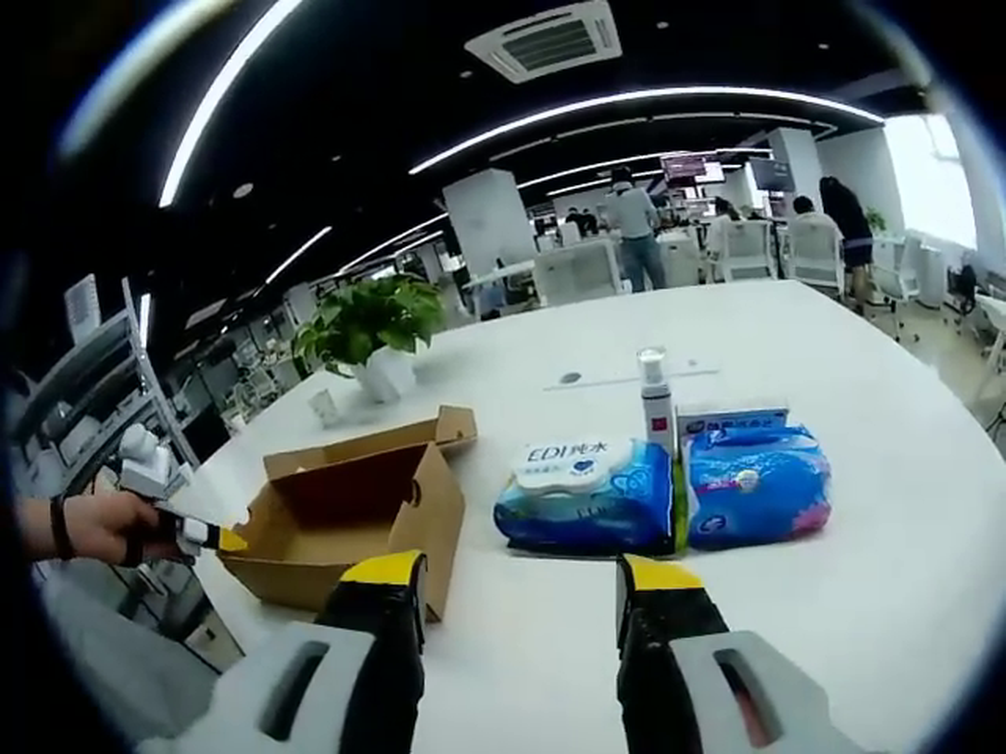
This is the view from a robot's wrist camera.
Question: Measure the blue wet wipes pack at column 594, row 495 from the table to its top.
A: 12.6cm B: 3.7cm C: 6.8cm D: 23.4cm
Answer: C: 6.8cm

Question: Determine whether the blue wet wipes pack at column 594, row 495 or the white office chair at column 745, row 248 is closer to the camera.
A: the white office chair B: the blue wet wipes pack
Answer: B: the blue wet wipes pack

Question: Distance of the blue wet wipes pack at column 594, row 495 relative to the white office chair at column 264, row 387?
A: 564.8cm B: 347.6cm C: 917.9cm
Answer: A: 564.8cm

